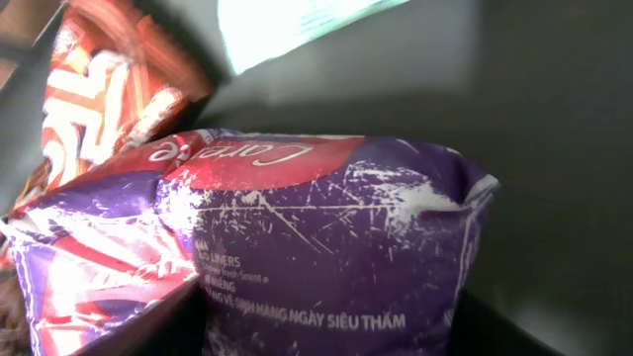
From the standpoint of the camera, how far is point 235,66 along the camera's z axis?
0.114 m

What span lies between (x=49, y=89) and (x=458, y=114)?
5.38 inches

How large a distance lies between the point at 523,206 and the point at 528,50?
5.0cm

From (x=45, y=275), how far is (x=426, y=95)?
0.442 feet

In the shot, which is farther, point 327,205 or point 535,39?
point 535,39

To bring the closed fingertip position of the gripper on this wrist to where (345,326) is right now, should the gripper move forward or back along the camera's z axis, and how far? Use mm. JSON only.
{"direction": "back", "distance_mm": 27}

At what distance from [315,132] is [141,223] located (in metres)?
0.062

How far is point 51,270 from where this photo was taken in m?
0.098

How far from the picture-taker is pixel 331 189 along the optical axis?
69 mm

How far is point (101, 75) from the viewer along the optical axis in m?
0.103

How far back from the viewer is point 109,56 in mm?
102

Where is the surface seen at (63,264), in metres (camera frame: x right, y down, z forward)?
(-0.078, 0.026, 0.097)

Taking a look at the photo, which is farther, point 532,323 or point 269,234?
point 532,323

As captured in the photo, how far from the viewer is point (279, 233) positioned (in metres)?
0.070

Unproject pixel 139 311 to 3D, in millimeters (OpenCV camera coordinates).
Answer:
(-54, 40, 96)

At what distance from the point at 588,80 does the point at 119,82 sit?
0.484ft

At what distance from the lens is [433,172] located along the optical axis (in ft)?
0.228

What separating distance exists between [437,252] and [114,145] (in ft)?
0.345

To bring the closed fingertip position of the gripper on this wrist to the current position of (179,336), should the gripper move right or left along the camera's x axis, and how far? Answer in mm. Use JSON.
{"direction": "left", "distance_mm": 31}

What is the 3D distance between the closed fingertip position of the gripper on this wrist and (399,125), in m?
0.061

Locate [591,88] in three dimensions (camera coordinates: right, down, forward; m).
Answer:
(0.084, -0.028, 0.098)

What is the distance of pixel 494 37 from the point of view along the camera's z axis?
0.100 metres

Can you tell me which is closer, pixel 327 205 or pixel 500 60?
pixel 327 205

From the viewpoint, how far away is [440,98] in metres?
0.106

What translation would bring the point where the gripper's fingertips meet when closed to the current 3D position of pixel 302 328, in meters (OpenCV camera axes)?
(-0.003, -0.001, -0.025)
